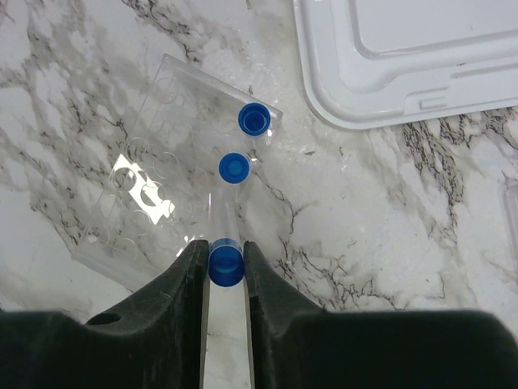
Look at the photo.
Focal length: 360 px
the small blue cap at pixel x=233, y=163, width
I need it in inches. around 0.5 inches
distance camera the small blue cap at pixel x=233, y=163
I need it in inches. around 6.0 inches
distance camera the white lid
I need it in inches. around 8.3 inches
